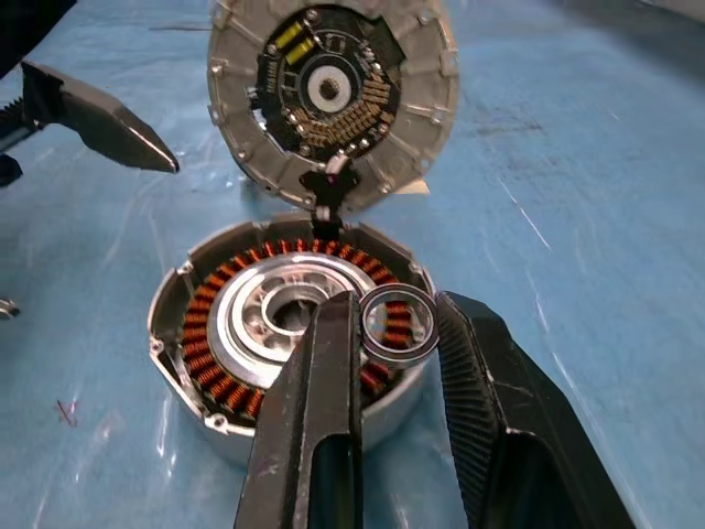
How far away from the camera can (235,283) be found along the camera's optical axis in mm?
158

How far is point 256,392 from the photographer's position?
129 millimetres

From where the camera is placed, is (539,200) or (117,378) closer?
(117,378)

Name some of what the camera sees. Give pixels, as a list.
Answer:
- small dark ring (399, 324)

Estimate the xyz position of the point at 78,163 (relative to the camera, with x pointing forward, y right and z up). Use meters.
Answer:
(0.271, -0.168, 0.065)

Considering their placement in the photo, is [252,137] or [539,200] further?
[539,200]

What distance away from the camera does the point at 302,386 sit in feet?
0.229

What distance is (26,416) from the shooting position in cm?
15.6

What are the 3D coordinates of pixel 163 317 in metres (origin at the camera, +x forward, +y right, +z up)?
(0.151, -0.063, -0.018)

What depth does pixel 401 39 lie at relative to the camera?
14.5cm

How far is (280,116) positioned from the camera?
17.1 cm

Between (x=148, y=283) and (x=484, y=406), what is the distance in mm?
177

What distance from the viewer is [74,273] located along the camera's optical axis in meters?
0.206

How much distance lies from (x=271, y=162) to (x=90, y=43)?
0.372 metres

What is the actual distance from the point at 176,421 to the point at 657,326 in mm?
201

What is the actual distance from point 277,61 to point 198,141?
0.485 ft

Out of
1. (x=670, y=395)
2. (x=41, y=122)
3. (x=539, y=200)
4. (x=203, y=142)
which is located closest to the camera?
(x=670, y=395)

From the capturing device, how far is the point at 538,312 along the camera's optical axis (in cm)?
19.3
